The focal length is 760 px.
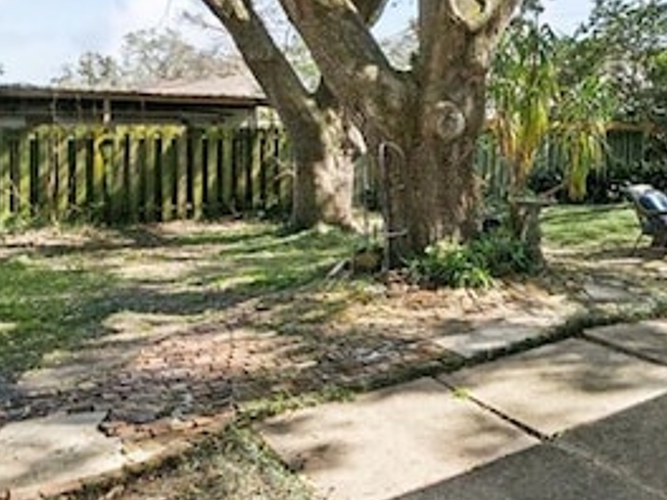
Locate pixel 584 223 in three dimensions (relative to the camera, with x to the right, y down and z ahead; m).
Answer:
(3.88, -0.39, 11.31)

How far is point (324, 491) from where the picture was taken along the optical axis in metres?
3.22

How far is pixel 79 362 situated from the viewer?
16.6ft

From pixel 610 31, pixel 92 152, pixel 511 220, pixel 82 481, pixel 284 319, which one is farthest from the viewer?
pixel 610 31

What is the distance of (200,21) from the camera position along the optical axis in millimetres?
19104

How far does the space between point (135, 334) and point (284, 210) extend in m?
7.67

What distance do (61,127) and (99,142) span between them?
544mm

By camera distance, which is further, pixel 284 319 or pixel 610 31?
pixel 610 31

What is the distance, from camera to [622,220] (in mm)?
11401

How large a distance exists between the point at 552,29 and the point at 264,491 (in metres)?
5.29

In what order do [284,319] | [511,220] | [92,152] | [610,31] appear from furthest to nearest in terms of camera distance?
[610,31] → [92,152] → [511,220] → [284,319]

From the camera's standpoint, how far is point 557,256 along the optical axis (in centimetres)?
831

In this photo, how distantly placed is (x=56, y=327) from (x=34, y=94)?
9864 mm

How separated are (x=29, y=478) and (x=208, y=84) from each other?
21.9m

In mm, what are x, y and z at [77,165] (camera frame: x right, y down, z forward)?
(-3663, -1328, 12171)

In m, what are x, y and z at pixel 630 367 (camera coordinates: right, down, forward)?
(1.72, 0.68, 4.28)

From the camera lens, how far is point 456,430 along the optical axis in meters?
3.64

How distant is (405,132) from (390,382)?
2503 millimetres

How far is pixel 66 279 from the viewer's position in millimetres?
8387

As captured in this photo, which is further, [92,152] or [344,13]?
[92,152]

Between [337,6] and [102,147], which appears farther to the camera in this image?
[102,147]

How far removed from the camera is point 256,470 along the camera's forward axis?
347cm

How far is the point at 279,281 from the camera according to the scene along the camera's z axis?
715 centimetres
